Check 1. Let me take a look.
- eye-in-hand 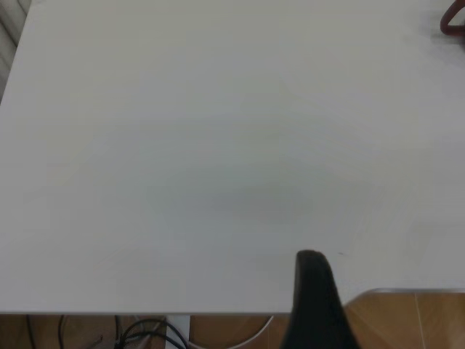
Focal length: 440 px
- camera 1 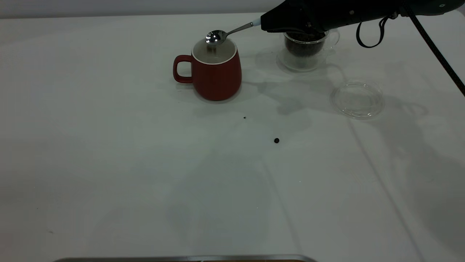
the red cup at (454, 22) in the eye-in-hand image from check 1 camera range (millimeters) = 562
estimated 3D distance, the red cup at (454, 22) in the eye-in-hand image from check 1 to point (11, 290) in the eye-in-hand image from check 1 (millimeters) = 603
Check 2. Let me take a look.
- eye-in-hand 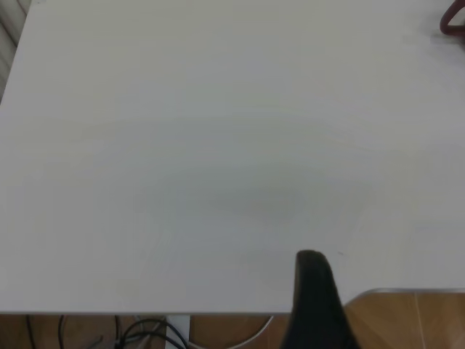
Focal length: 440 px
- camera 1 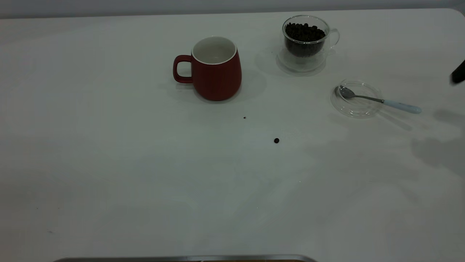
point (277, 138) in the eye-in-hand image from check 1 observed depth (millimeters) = 533
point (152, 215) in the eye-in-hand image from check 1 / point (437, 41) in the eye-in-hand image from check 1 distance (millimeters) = 426
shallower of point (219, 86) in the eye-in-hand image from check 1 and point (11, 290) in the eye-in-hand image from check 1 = point (11, 290) in the eye-in-hand image from check 1
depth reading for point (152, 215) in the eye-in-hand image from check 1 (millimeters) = 497
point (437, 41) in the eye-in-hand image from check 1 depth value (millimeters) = 585
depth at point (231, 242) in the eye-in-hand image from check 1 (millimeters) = 478
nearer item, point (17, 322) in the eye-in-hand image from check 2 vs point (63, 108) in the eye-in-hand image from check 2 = point (63, 108) in the eye-in-hand image from check 2
